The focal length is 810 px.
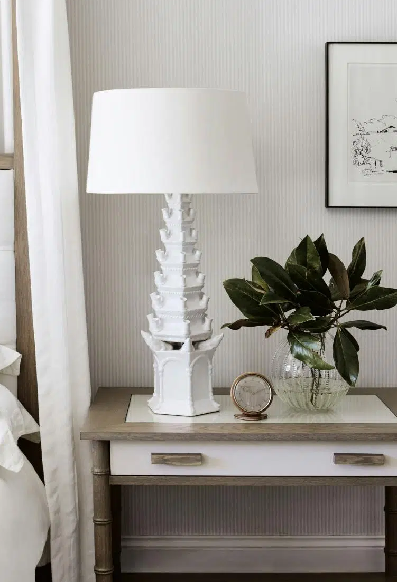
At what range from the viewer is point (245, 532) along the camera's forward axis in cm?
255

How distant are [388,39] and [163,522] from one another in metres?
1.62

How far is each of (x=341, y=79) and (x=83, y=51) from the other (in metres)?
0.78

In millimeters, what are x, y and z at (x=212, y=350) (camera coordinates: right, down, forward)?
(36, 153, 2124)

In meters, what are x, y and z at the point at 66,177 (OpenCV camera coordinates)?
(-0.36, -0.31, 2.17)

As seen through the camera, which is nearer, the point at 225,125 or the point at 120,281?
the point at 225,125

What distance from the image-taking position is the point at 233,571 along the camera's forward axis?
2.54 meters

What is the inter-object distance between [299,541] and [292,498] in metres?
0.13

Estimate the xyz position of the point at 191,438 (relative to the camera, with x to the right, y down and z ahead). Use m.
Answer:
(-0.02, 0.36, 1.98)

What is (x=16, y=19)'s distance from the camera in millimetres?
2125

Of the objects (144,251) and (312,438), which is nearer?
(312,438)

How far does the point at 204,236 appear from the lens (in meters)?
2.47

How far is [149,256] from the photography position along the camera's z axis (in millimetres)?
2463

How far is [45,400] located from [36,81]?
0.85 meters

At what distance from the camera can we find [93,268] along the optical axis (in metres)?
2.47

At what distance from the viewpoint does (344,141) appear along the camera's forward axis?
2.42 m

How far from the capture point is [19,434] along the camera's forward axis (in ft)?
6.82

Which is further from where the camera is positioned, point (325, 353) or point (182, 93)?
point (325, 353)

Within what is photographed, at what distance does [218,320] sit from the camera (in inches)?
98.3

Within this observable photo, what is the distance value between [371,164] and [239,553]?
125 centimetres

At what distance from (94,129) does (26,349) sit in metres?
0.65
